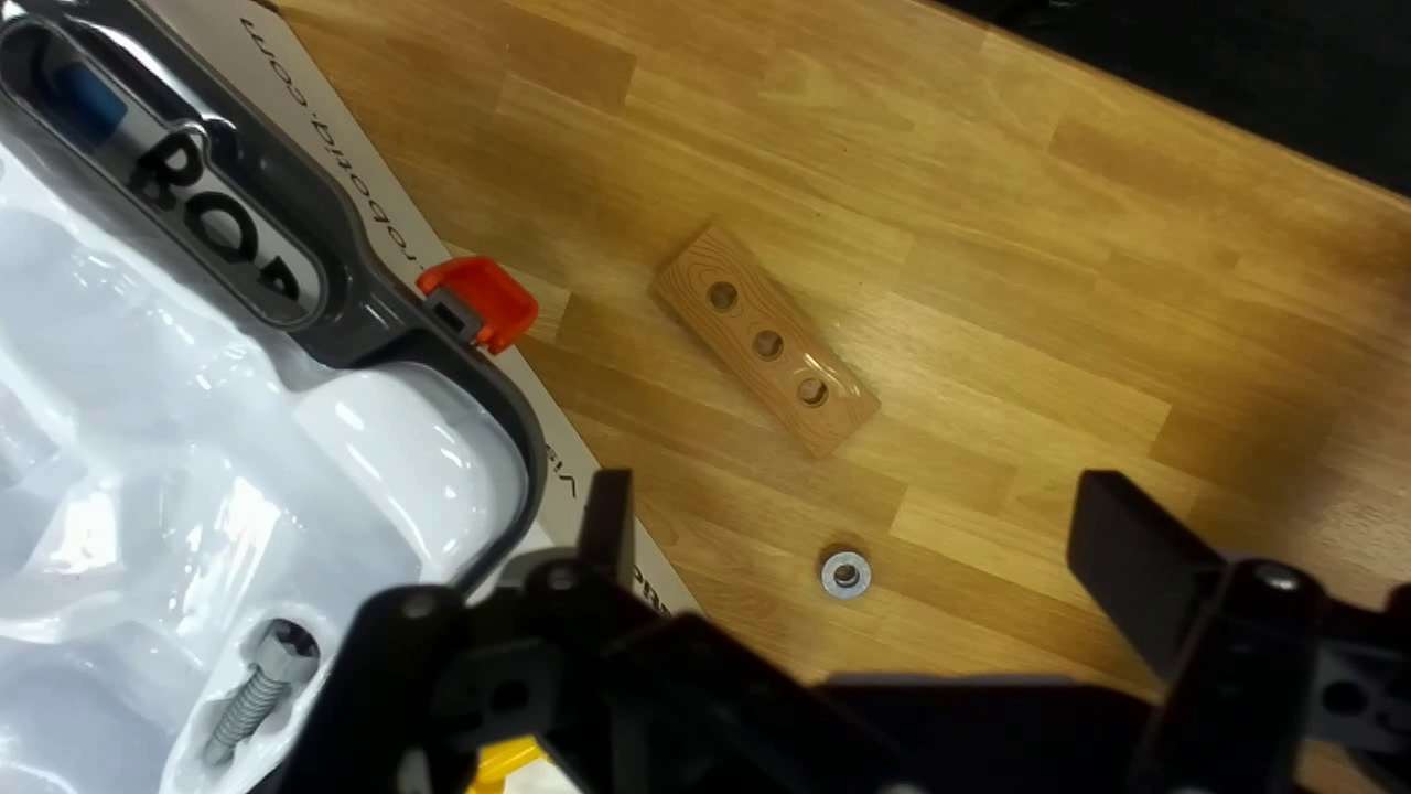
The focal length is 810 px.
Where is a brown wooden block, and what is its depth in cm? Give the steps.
Position in the image: (712, 285)
Endpoints: (684, 253), (854, 429)
Size in the image = sqrt((854 - 684)**2 + (429 - 253)**2) = 245 px
True size ~ 11.4 cm
Distance from the camera = focal length * true size / size in the image = 810 * 11.4 / 245 = 37.7 cm
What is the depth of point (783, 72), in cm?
35.6
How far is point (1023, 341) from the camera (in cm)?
37.5
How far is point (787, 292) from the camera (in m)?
0.374
